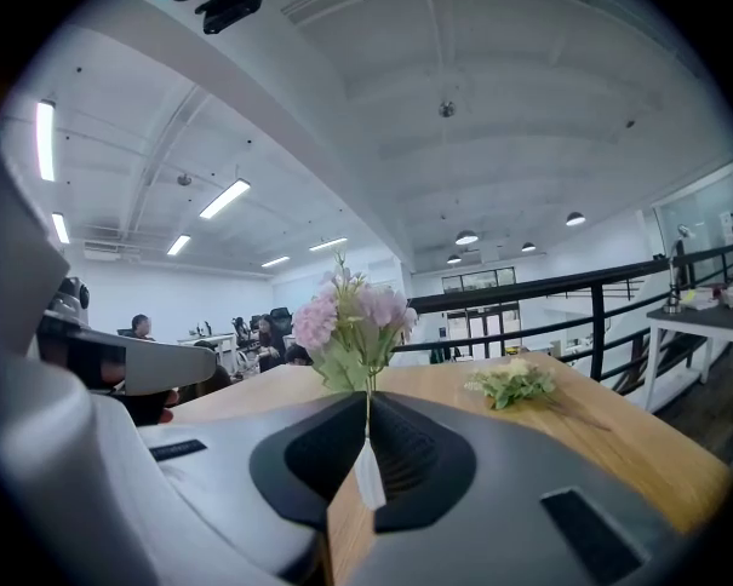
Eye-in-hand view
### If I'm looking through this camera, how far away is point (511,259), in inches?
Close to 196.9 inches.

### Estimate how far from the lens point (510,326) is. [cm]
Its depth is about 525.6 centimetres.

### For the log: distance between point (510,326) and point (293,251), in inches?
Best guess: 317.3 inches.

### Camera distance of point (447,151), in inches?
Point (447,151) sits about 105.8 inches away.

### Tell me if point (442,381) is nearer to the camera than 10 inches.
no

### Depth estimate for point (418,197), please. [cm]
It's roughly 411.6 centimetres from the lens.

